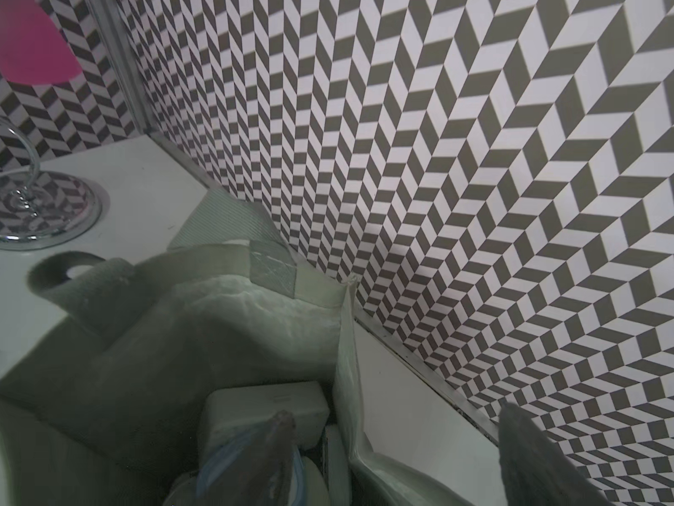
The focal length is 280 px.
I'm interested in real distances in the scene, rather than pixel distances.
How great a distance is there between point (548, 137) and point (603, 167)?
0.046 m

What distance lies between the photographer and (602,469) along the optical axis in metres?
0.353

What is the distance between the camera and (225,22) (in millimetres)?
397

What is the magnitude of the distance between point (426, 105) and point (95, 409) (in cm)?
34.7

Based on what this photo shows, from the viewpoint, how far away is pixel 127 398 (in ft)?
0.742

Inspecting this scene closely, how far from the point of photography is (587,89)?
0.601 feet

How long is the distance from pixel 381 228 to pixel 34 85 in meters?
0.644

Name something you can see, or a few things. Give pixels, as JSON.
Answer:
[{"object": "white box", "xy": [260, 403]}]

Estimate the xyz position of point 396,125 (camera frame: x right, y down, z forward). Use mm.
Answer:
(66, -127, 300)

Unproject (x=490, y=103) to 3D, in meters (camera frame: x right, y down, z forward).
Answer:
(0.132, -0.118, 0.230)

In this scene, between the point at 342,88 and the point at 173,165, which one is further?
the point at 173,165

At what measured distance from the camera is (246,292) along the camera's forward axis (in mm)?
236

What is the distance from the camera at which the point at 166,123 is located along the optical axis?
656mm

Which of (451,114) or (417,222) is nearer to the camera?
(451,114)

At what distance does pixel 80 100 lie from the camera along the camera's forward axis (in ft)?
1.992

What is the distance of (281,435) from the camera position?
89 mm

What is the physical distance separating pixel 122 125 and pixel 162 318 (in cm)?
64.5

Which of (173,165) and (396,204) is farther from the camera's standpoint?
(173,165)
